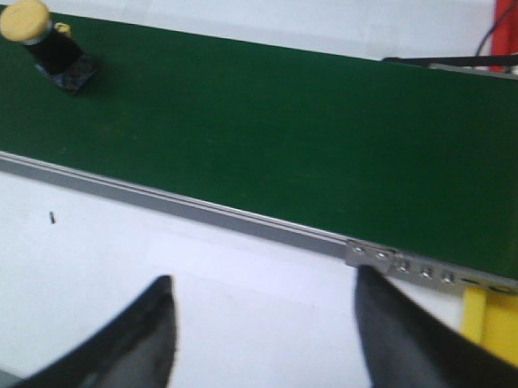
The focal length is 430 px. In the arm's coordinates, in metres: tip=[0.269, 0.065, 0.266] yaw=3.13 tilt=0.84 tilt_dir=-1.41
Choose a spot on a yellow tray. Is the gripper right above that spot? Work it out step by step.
Yellow tray: at (497, 323)
Spot straight below the gripper: (332, 366)
Gap right in the image: about 0.124 m
Gap up in the image: about 0.024 m
Image right, in the arm's axes = (cos(yaw), sin(yaw)) = (cos(3.13), sin(3.13)) = (-1.000, 0.012)
Image up, in the arm's axes = (-sin(yaw), cos(yaw)) = (-0.012, -1.000)
Move = gap right * image right + gap up * image up = 0.124 * (-1.000, 0.012) + 0.024 * (-0.012, -1.000) = (-0.124, -0.023) m
New position = tip + move = (0.269, 0.065) + (-0.124, -0.023) = (0.145, 0.042) m
Length of the move = sqrt((-0.124)^2 + (-0.023)^2) = 0.126 m
Lined up (within 0.02 m)? 0.126 >= 0.02, so no
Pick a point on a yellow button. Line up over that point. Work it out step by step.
Yellow button: at (24, 19)
Spot straight below the gripper: (332, 366)
Gap right in the image: about -0.196 m
Gap up in the image: about 0.242 m
Image right, in the arm's axes = (cos(yaw), sin(yaw)) = (cos(3.13), sin(3.13)) = (-1.000, 0.012)
Image up, in the arm's axes = (-sin(yaw), cos(yaw)) = (-0.012, -1.000)
Move = gap right * image right + gap up * image up = -0.196 * (-1.000, 0.012) + 0.242 * (-0.012, -1.000) = (0.193, -0.244) m
New position = tip + move = (0.269, 0.065) + (0.193, -0.244) = (0.462, -0.179) m
Length of the move = sqrt(0.193^2 + (-0.244)^2) = 0.311 m
Lined up already (within 0.02 m)? 0.311 >= 0.02, so no
